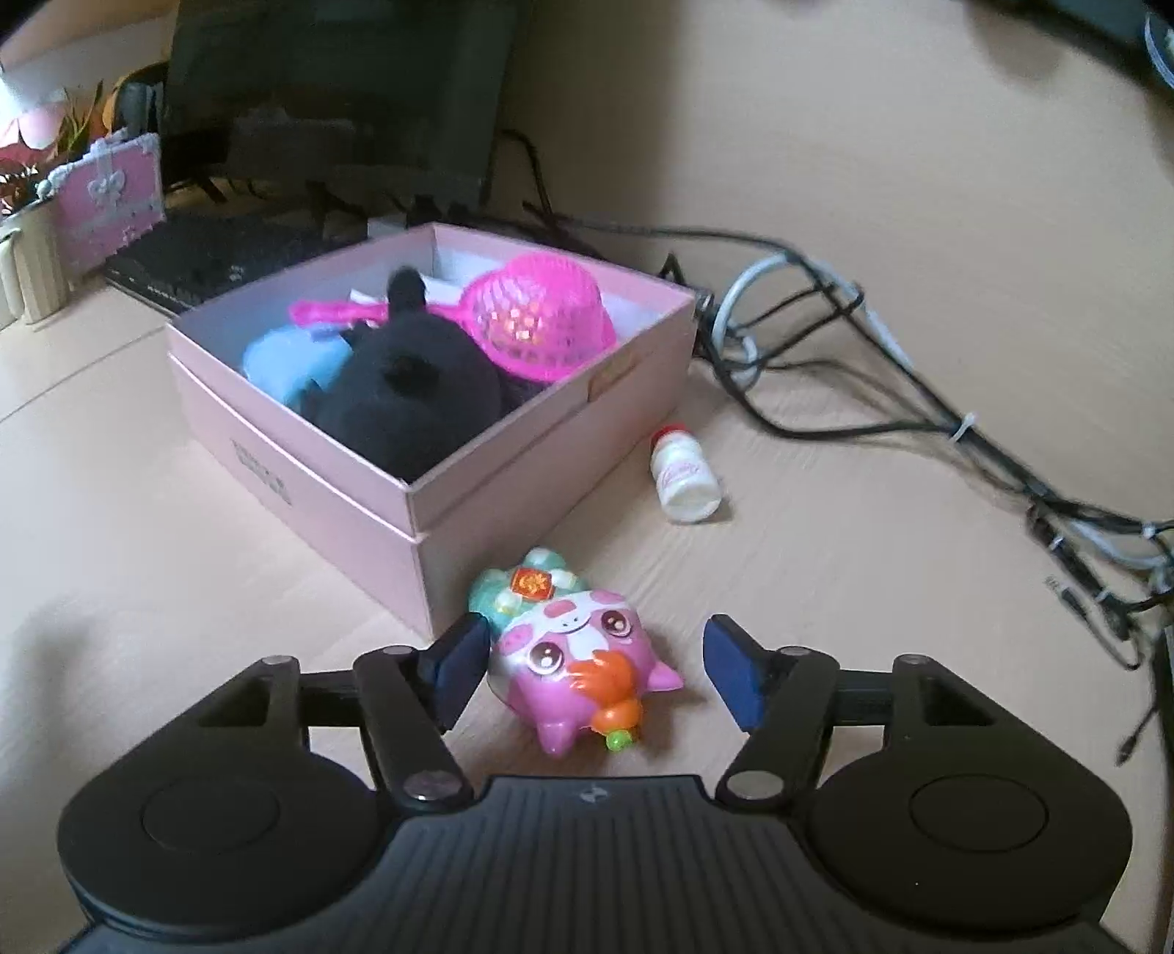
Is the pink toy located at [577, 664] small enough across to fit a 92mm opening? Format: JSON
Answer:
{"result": true}
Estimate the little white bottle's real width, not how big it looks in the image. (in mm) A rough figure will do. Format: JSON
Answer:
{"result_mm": 23}
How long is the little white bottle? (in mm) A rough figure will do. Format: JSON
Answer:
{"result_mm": 45}
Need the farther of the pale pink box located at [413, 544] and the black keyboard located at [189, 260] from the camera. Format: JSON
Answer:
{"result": "black keyboard"}
